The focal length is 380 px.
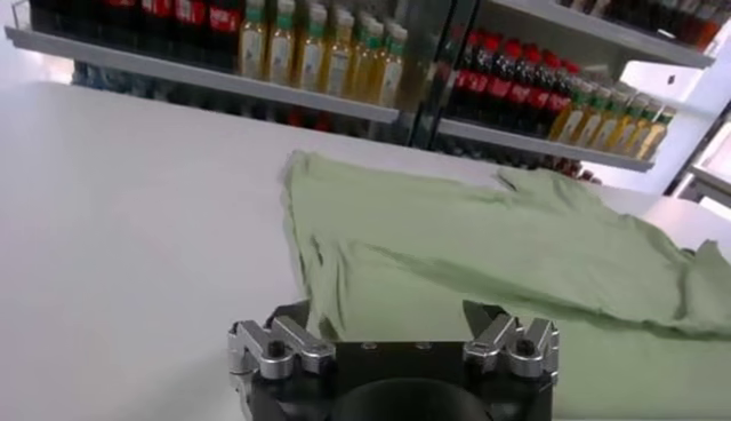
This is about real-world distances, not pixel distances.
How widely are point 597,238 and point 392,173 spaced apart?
28.5 centimetres

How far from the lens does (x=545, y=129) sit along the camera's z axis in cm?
120.9

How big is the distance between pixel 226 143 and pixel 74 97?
189 mm

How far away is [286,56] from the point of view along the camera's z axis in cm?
92.9

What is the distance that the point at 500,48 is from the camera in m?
1.075

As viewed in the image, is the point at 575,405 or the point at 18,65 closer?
the point at 575,405

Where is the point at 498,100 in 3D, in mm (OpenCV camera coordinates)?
(394, -345, 1114)

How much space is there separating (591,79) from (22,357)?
150.3 centimetres

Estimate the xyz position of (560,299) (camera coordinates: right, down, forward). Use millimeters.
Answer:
(173, 73, 333)

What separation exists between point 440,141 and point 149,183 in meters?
1.090

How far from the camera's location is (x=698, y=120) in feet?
6.304

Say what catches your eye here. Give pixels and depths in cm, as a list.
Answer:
- table [126,216]: 29.5 cm
- shirt [514,263]: 38.4 cm

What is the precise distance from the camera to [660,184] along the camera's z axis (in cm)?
203.1

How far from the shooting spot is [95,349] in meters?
0.201

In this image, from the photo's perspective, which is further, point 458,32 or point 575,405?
point 458,32

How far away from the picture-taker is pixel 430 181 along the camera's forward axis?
494 millimetres

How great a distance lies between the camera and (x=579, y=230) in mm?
499

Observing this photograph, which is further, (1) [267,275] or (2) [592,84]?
(2) [592,84]
